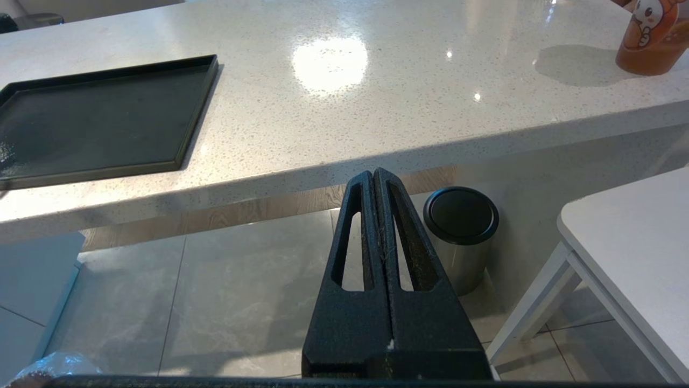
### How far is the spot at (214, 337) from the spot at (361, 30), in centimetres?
101.6

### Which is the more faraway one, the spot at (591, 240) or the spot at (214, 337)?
spot at (214, 337)

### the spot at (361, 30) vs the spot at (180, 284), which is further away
spot at (180, 284)

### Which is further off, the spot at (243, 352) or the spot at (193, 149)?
spot at (243, 352)

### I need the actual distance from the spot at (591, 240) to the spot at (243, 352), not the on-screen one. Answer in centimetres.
100.0

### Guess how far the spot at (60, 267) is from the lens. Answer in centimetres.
118.0

